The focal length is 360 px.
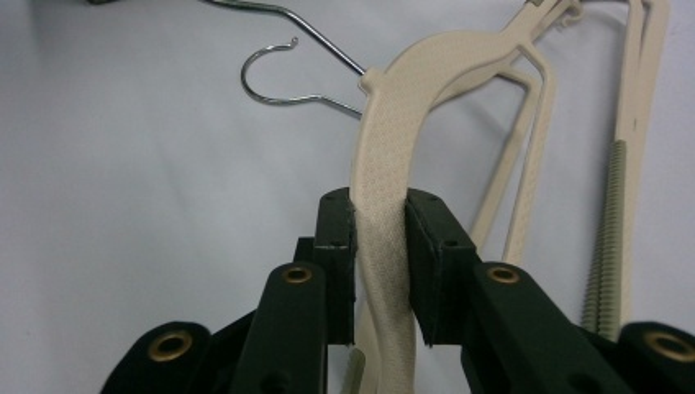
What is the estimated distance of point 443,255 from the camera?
0.073 m

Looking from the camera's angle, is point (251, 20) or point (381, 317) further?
point (251, 20)

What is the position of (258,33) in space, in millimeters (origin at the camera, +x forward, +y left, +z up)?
(215, 53, 100)

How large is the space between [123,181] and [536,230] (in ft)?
0.605

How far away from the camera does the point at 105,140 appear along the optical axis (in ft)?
0.555

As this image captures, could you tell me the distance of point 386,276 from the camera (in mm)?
92

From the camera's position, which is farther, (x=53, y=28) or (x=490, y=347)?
(x=53, y=28)

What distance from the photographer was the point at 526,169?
0.172 m

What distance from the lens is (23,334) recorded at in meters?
0.124

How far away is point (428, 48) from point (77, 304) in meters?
0.150

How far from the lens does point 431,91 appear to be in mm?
100

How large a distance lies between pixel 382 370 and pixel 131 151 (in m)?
0.149

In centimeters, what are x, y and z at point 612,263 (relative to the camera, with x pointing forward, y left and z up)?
(14.7, -11.1, -2.7)

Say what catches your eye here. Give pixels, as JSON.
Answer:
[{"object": "beige hanger", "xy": [394, 140]}]

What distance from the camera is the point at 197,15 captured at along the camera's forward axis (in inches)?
8.73

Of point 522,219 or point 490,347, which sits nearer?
point 490,347

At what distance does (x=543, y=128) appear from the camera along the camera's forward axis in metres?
0.187

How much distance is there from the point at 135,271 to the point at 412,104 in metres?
0.121
